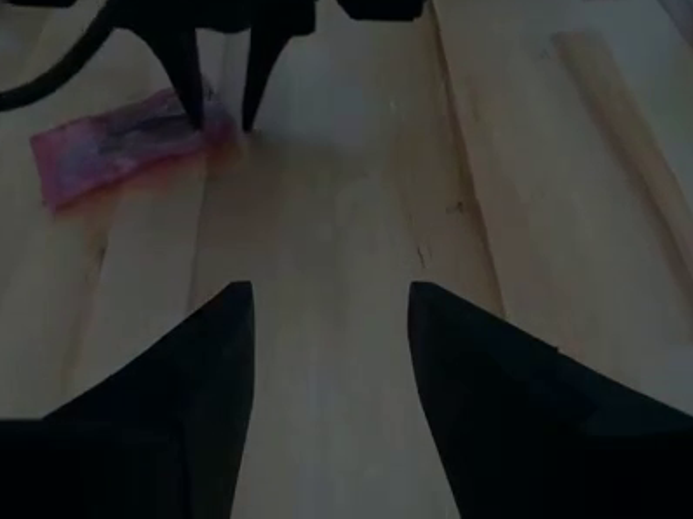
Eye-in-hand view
| left or right from the jaws to the small shiny red candy packet | left |
| the small shiny red candy packet forward distance from tips along the approach axis | 218mm |
